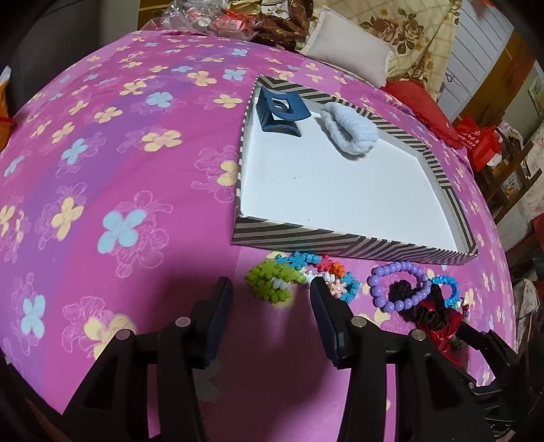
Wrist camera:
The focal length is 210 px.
Which is nearest the camera out of the pink floral cloth at <119, 153> and the point at <269, 329>?
the point at <269, 329>
How far away from the viewer does the pale blue scrunchie at <352, 131> sit?
20.5 centimeters
Check the photo: how much farther is the point at <144, 202> than the point at <290, 389>?
3.4 centimeters
Estimate the camera's range to the striped tray at <353, 242>.
13.0 centimeters
Tell me how far into the scene the point at <402, 307> sits, measured from the camera.
13.8 centimeters
Which one is closer up, the point at <293, 87> or the point at <134, 174>?
the point at <134, 174>
What's the length of the vector from the pink floral cloth at <119, 153> to the point at <290, 389>?
23.9 centimeters
Say the depth of the point at <360, 254>.
15.2 centimeters
